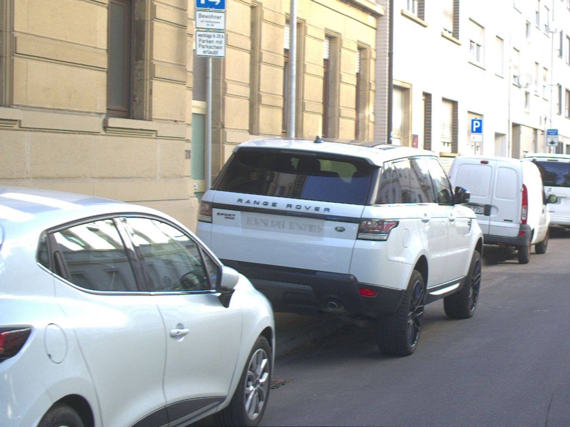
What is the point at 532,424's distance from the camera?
25.4ft

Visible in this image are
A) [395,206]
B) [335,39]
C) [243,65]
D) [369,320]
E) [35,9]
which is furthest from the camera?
[335,39]

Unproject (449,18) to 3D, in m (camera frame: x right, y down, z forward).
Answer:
(4.22, -4.97, 31.27)

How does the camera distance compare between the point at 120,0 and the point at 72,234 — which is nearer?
the point at 72,234

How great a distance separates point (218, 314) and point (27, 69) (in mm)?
5398

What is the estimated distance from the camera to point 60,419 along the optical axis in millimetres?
5055

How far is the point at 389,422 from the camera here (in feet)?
26.0

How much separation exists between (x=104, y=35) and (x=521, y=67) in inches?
1315

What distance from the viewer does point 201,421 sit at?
253 inches

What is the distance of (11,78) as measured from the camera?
1124 centimetres

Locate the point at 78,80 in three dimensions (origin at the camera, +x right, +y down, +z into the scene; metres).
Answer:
(-2.07, -1.33, 12.29)

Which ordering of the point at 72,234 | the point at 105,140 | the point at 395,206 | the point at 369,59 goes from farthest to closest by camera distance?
the point at 369,59 > the point at 105,140 > the point at 395,206 > the point at 72,234

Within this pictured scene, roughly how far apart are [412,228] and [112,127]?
4.03 meters

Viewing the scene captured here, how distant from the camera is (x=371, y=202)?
998cm

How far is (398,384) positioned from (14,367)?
503 centimetres

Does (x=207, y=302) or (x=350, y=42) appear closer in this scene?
(x=207, y=302)

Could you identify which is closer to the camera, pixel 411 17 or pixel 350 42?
pixel 350 42

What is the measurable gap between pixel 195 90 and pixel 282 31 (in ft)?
17.3

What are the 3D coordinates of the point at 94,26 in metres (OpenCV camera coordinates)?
(-1.95, -1.91, 12.55)

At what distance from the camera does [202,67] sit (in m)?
15.9

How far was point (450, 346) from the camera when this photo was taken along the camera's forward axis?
11.4 metres

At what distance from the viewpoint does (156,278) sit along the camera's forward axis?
241 inches

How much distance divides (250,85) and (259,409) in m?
10.5
